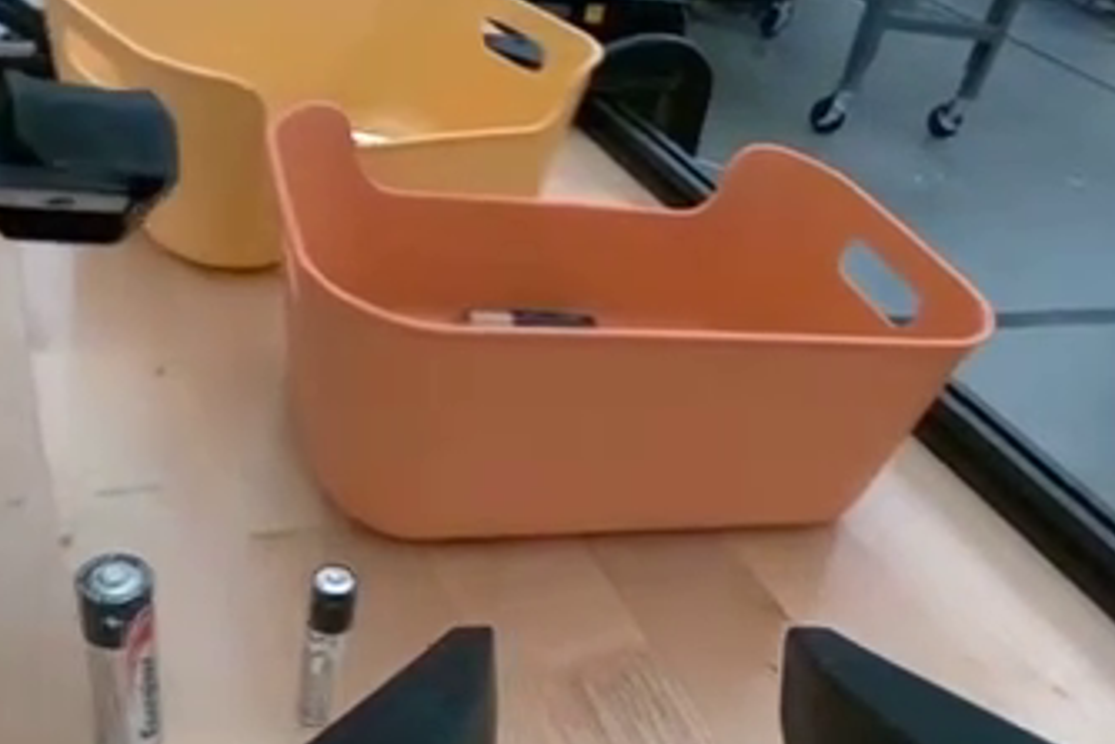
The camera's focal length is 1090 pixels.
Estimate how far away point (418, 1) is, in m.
0.514
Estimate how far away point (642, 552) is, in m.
0.325
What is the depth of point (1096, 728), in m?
0.305
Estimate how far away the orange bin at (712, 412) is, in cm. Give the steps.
True size: about 18.1 cm
Edge pixels: (289, 314), (950, 377)
Apparent size = sqrt((950 - 289)^2 + (377 - 314)^2) = 664 px
Depth = focal length * true size / apparent size = 1090 * 18.1 / 664 = 29.7 cm
